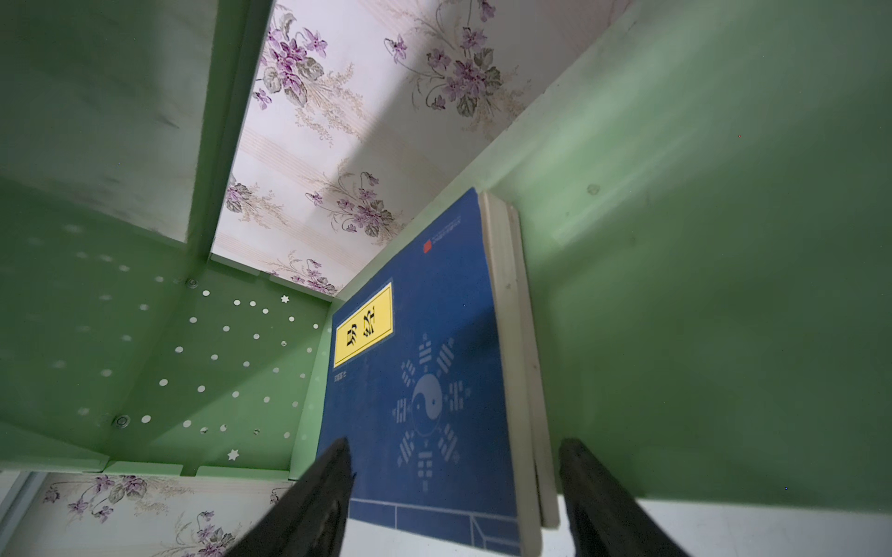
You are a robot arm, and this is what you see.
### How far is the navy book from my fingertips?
2.4 inches.

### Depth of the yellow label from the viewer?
8.6 inches.

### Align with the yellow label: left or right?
Left.

